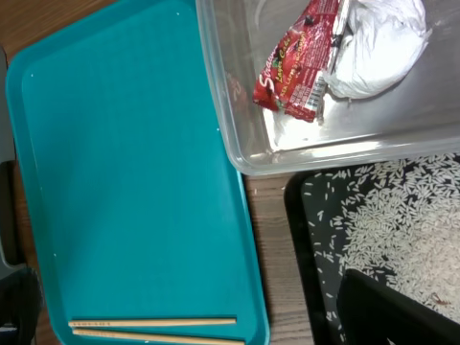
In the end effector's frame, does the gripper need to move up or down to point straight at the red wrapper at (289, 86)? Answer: up
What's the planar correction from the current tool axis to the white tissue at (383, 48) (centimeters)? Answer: 14.0 centimeters to the right, 5.9 centimeters up
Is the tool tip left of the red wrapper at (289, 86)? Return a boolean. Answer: true
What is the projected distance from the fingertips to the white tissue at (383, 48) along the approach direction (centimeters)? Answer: approx. 16.9 centimeters
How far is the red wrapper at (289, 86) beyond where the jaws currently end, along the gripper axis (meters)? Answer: approx. 0.206 meters
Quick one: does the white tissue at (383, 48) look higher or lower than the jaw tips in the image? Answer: higher
